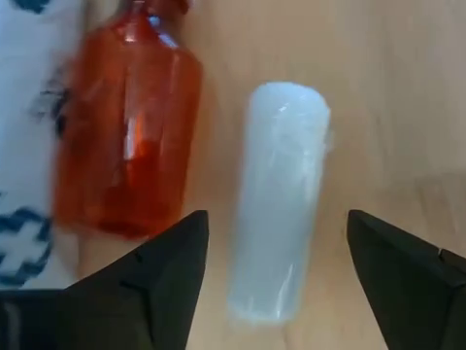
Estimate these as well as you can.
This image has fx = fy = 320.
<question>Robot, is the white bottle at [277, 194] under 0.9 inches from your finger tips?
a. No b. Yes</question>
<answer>b</answer>
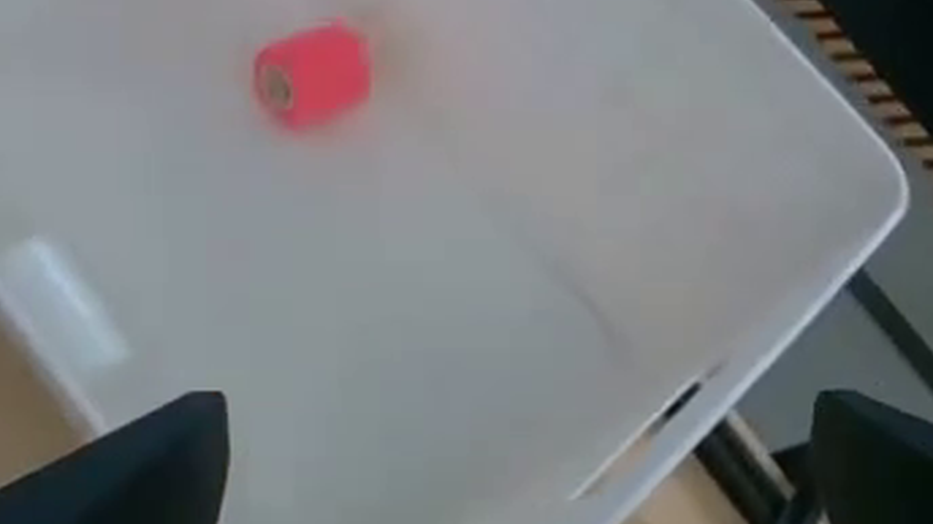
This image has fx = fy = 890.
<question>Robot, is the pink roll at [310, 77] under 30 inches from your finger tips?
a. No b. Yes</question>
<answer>b</answer>
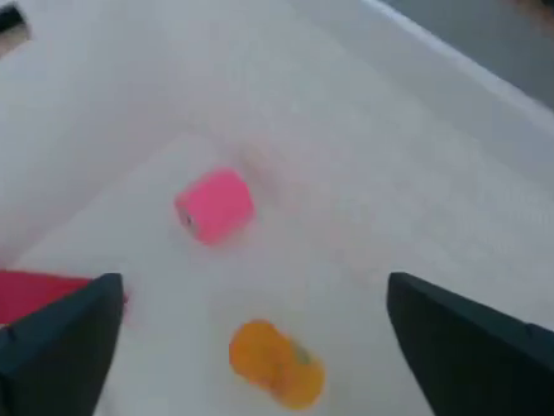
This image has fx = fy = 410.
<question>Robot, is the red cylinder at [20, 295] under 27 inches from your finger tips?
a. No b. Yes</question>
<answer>b</answer>
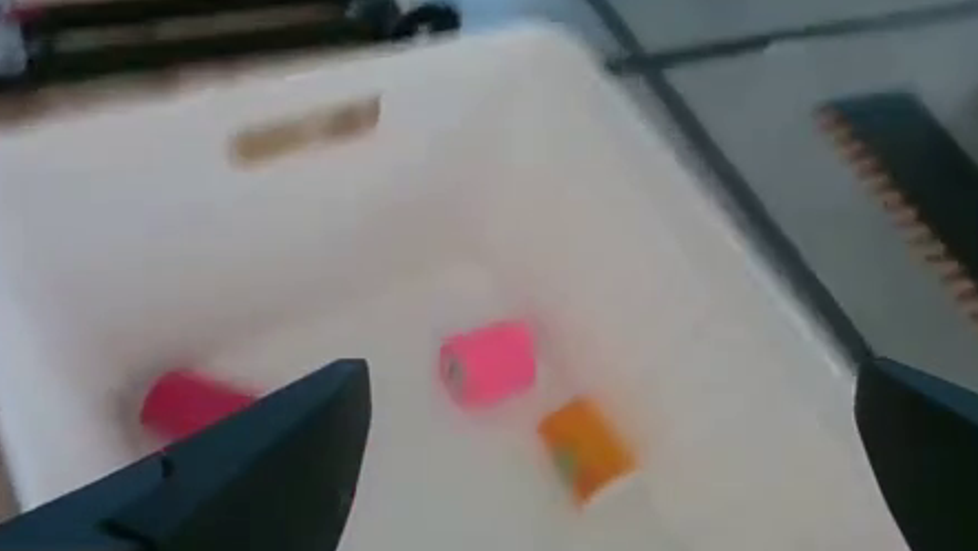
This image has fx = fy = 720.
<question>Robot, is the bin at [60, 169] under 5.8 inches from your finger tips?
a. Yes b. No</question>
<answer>b</answer>
